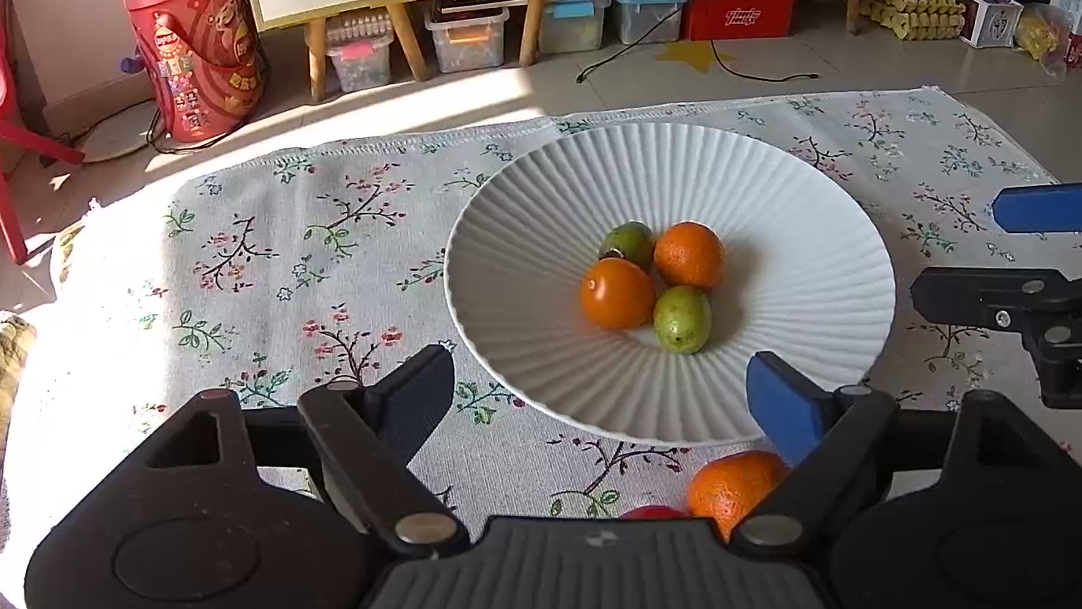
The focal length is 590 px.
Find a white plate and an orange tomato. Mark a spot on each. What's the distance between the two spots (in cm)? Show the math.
White plate: at (804, 290), depth ~ 27.3 cm
Orange tomato: at (616, 294), depth ~ 25.9 cm
Difference in the image plane ~ 9.2 cm
Depth difference = 27.3 - 25.9 = 1.4 cm
Straight-line distance = sqrt(difference in the image plane**2 + depth difference**2) = sqrt(9.2**2 + 1.4**2) = 9.3 cm
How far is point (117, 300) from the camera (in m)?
0.26
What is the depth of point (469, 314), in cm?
23.9
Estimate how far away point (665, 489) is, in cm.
21.8
